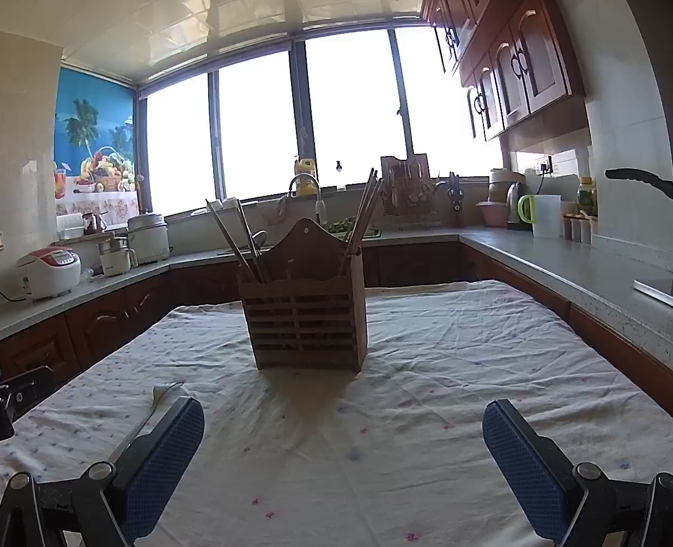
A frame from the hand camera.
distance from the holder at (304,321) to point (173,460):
0.321 m
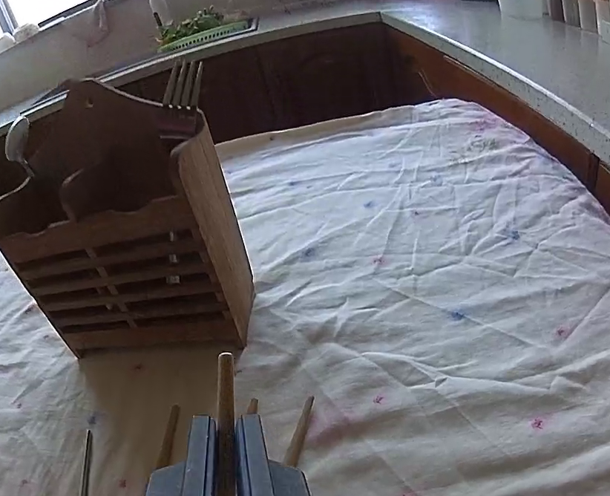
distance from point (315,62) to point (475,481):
1.183 m
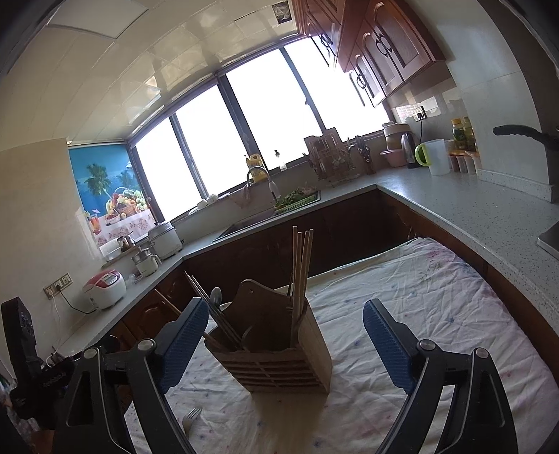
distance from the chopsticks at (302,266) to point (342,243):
1.093 m
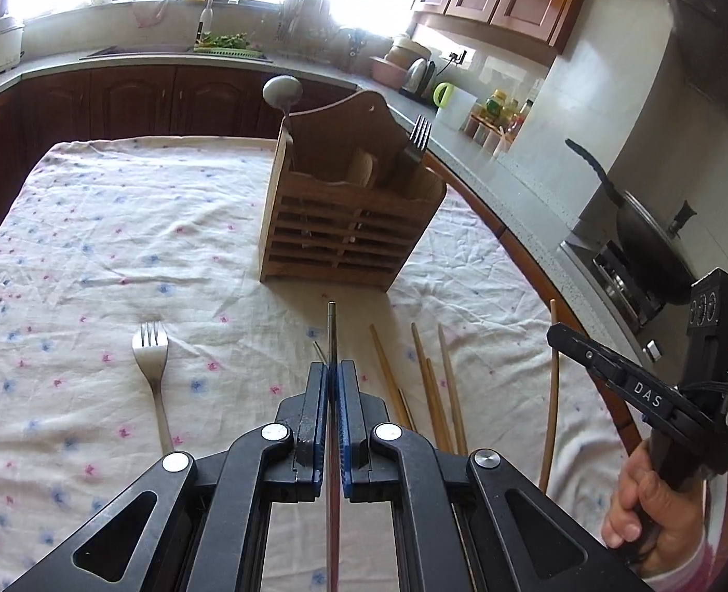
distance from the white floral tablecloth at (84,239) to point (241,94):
1.024 m
